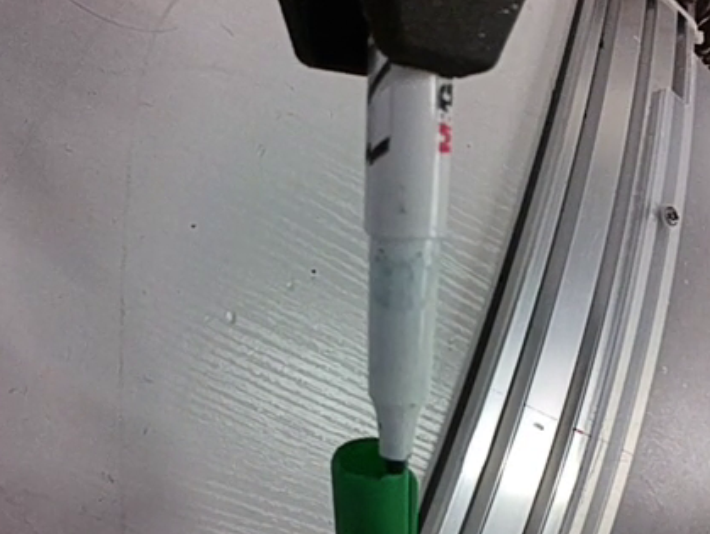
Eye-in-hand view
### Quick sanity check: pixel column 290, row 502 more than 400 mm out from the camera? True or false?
false

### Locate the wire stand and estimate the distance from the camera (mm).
There isn't a wire stand in this view.

